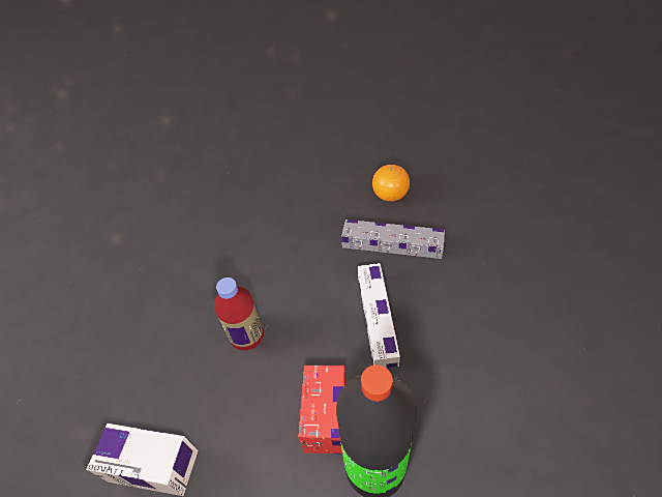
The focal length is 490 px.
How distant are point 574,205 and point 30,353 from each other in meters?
1.076

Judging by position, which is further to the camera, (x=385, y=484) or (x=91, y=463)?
(x=91, y=463)

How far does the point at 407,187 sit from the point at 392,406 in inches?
23.39

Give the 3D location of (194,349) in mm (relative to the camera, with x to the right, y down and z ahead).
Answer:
(-237, 176, 852)

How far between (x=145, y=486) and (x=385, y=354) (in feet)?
1.307

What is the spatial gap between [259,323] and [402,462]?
0.345 m

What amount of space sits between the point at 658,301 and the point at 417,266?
0.417 metres

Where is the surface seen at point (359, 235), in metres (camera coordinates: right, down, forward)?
(0.055, -0.025, 0.939)

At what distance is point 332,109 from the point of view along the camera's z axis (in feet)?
4.109

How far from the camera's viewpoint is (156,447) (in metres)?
0.681

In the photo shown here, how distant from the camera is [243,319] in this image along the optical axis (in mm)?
771

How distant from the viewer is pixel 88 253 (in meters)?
1.006

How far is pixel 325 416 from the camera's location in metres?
0.687

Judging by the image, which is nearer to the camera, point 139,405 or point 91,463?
point 91,463

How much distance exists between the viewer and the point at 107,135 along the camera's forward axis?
4.096 feet

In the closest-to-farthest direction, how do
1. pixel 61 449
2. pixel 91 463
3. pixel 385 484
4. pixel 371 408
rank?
pixel 371 408 < pixel 385 484 < pixel 91 463 < pixel 61 449

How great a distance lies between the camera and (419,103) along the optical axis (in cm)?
124.4

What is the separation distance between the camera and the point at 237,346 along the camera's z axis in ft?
2.741

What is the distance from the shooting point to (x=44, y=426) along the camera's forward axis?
30.91 inches

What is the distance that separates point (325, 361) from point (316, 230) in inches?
11.49

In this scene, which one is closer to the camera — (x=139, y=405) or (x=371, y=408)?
(x=371, y=408)

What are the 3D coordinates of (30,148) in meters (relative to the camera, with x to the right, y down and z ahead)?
(-0.760, -0.252, 1.235)

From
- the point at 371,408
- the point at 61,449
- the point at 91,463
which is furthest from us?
the point at 61,449
